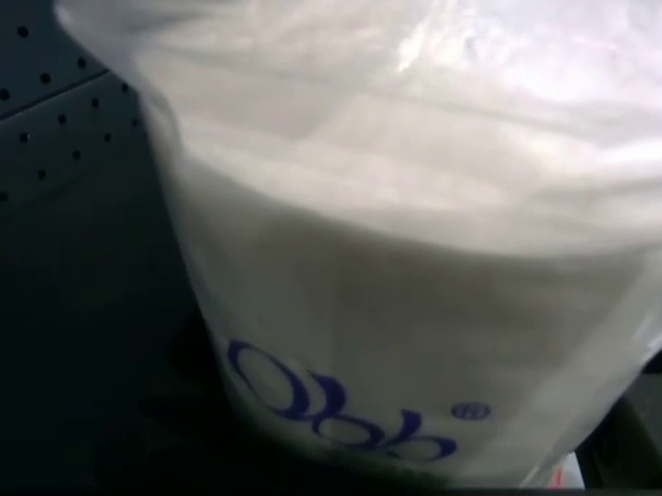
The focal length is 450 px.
more distant: point (99, 234) or point (127, 170):
point (127, 170)
estimated 3D distance, point (133, 161) to point (99, 234) (inches):
3
d(point (39, 183), point (101, 134)) (inches):
2
point (101, 134) range from camera (inches):
12
point (39, 183) depth from viewpoint (inches):
11
point (112, 163) depth (inches):
13
camera range to point (133, 161) (inches):
13
